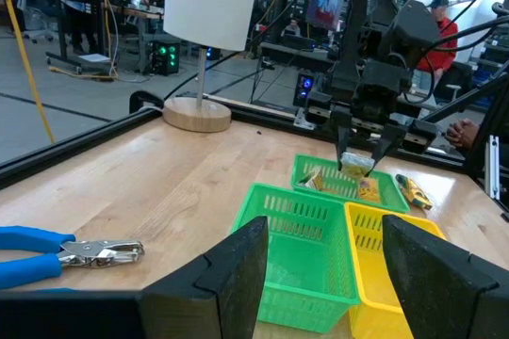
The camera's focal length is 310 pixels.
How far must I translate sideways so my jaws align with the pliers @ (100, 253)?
18.4 centimeters to the left.
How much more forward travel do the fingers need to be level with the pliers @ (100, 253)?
Approximately 13.2 centimeters.
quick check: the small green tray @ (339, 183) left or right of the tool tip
Right.
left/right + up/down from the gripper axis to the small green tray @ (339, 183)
5.8 centimeters to the right, then 12.0 centimeters down.
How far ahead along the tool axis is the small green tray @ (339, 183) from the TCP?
Approximately 34.4 centimeters.
